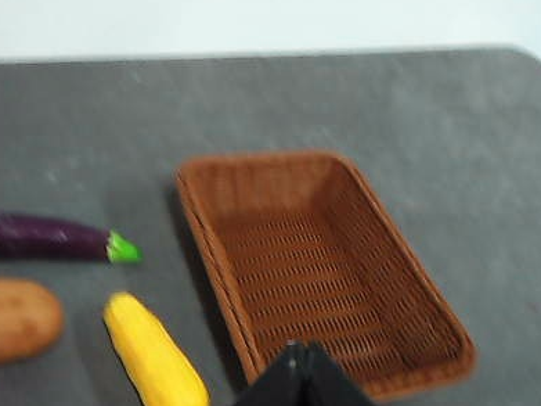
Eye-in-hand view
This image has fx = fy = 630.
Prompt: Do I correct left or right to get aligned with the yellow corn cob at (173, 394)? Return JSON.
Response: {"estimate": "left"}

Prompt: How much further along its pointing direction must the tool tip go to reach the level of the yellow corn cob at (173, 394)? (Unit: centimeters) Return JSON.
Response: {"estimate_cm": 26.6}

